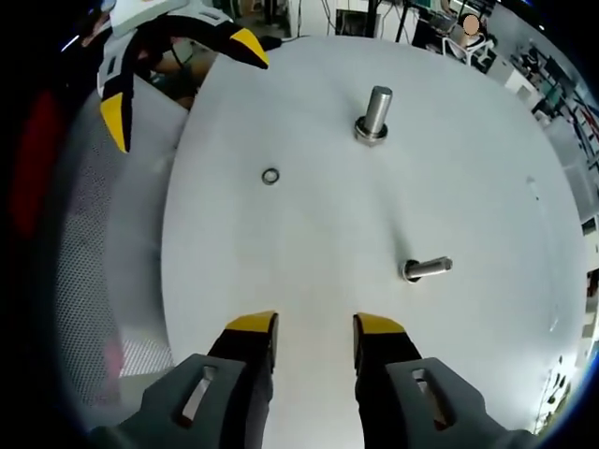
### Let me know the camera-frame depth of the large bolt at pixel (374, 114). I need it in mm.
155 millimetres

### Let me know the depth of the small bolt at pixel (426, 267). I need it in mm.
117 millimetres

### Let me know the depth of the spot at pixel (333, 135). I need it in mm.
197 millimetres

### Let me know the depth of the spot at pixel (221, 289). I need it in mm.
155 millimetres

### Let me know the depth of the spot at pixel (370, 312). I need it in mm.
145 millimetres

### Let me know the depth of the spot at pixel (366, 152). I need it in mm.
189 millimetres

